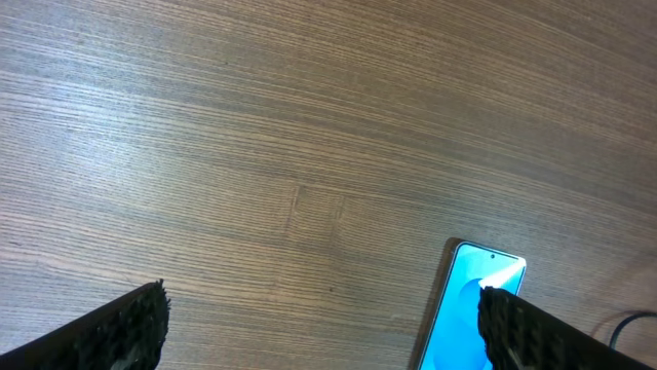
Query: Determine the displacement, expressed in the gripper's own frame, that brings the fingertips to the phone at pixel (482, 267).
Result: right 0.134 meters; down 0.117 meters; forward 0.156 meters
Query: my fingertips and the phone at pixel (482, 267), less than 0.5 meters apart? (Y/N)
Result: Y
